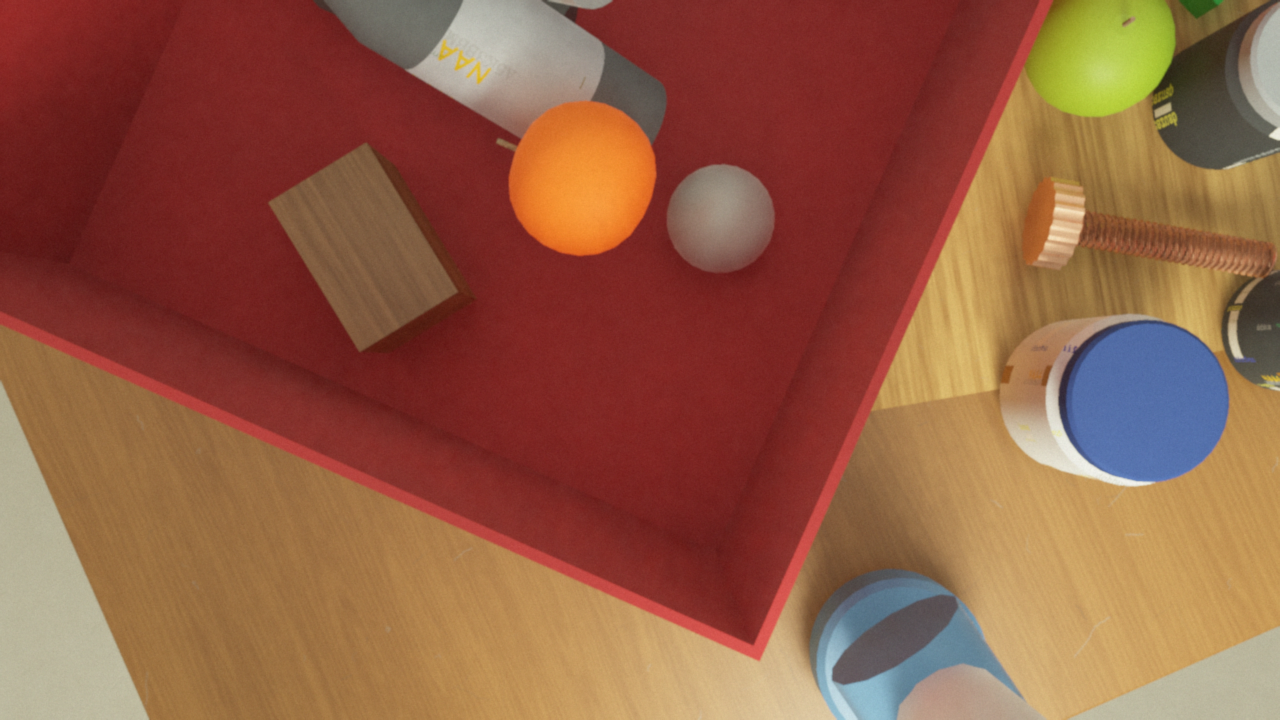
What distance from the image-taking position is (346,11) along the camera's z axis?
1.652ft

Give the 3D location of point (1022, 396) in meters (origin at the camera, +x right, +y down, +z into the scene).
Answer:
(0.198, 0.019, 0.603)

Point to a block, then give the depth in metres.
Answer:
(372, 250), 0.578 metres

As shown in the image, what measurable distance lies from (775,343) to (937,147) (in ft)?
0.56

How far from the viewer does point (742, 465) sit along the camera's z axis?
0.65 m

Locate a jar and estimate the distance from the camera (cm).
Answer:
(1115, 398), 54.8 cm

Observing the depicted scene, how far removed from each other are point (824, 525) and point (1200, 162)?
11.17 inches

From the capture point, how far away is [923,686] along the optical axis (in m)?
0.50

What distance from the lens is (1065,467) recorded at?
59.7 centimetres

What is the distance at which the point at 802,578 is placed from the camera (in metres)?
0.65

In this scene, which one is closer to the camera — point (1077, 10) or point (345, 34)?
point (1077, 10)

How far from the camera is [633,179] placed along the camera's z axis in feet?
1.66

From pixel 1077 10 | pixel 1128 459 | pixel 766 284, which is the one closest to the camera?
pixel 1128 459

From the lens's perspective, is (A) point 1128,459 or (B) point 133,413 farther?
(B) point 133,413

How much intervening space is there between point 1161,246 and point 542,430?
1.133 ft

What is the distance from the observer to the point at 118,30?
59.4cm

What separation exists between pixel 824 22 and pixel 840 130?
60mm

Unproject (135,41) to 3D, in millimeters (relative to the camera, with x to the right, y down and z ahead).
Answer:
(-265, -167, 614)

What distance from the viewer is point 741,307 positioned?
2.118ft
